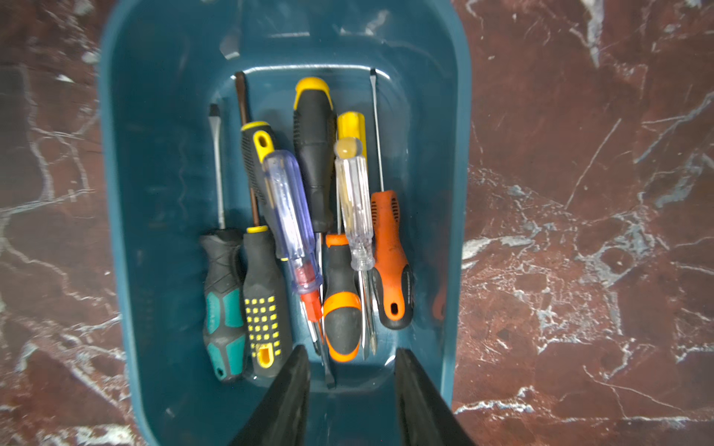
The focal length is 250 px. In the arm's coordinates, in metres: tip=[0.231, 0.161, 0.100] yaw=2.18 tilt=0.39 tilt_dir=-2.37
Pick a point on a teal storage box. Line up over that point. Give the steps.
Teal storage box: at (174, 47)
Where the gripper would land: (359, 293)
Offset right in the picture ≈ -0.098 m
Offset up in the picture ≈ 0.133 m
Picture right, in the arm's axes = (cos(yaw), sin(yaw)) = (cos(2.18), sin(2.18)) = (-0.572, 0.820)
Picture up, in the arm's axes = (-sin(yaw), cos(yaw)) = (-0.820, -0.572)
Move = offset right * picture right + offset up * picture up = -0.098 * (-0.572, 0.820) + 0.133 * (-0.820, -0.572) = (-0.053, -0.156) m
Goal = tip + move = (0.231, 0.161) + (-0.053, -0.156) = (0.178, 0.005) m
Distance to move = sqrt((-0.053)^2 + (-0.156)^2) = 0.165 m
Lined up to begin with (within 0.02 m)? 0.165 >= 0.02, so no
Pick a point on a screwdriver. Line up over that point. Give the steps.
Screwdriver: at (224, 327)
Where the gripper would land: (359, 293)
Offset right in the picture ≈ -0.088 m
Offset up in the picture ≈ -0.021 m
Picture right, in the arm's axes = (cos(yaw), sin(yaw)) = (cos(2.18), sin(2.18)) = (-0.572, 0.820)
Picture up, in the arm's axes = (-sin(yaw), cos(yaw)) = (-0.820, -0.572)
Move = offset right * picture right + offset up * picture up = -0.088 * (-0.572, 0.820) + (-0.021) * (-0.820, -0.572) = (0.068, -0.060) m
Goal = tip + move = (0.231, 0.161) + (0.068, -0.060) = (0.299, 0.101) m
Distance to move = sqrt(0.068^2 + (-0.060)^2) = 0.091 m
Lined up to begin with (within 0.02 m)? 0.091 >= 0.02, so no
